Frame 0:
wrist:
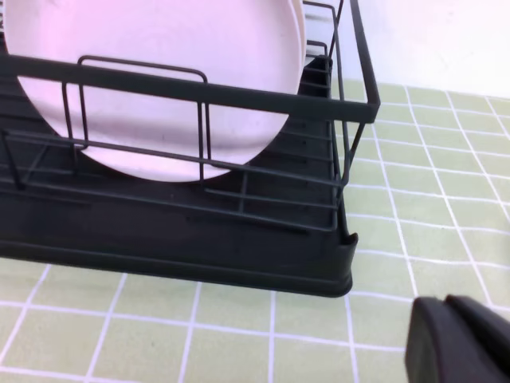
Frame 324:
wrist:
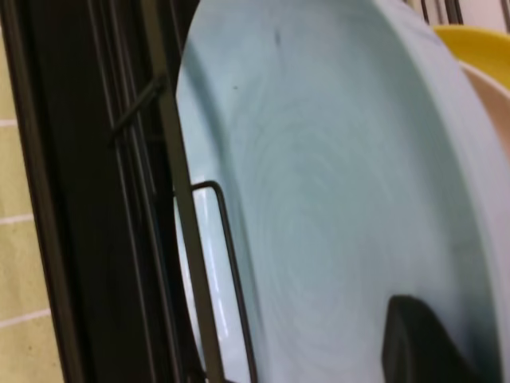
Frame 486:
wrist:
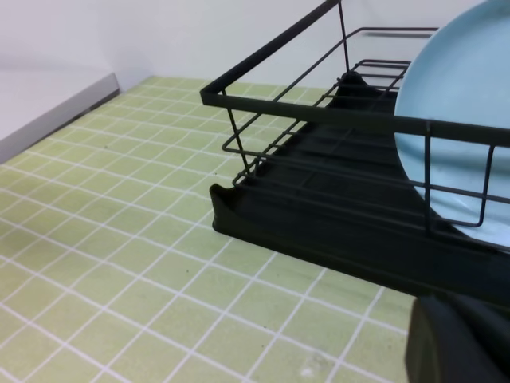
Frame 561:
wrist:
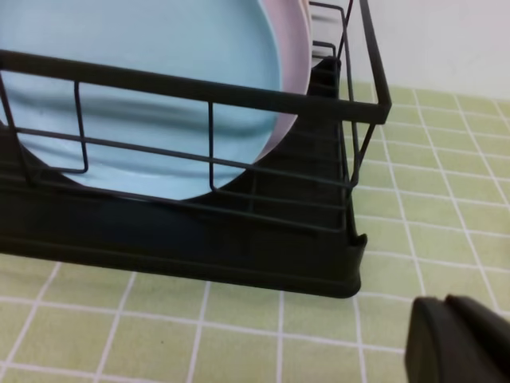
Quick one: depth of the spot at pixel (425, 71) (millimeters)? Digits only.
631
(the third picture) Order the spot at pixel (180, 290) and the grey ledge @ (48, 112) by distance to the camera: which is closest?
spot at pixel (180, 290)
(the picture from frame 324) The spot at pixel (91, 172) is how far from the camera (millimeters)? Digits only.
321
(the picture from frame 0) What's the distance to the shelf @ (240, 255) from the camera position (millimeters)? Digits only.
367
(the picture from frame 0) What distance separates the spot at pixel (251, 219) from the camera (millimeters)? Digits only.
387
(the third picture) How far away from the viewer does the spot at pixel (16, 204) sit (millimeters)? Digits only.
631
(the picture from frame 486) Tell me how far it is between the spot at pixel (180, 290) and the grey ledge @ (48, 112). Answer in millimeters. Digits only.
653
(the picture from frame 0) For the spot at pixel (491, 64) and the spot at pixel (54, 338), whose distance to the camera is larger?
spot at pixel (491, 64)
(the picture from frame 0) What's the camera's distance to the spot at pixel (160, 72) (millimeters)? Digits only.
381
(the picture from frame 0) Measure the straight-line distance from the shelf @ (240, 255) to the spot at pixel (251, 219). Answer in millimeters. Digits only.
34
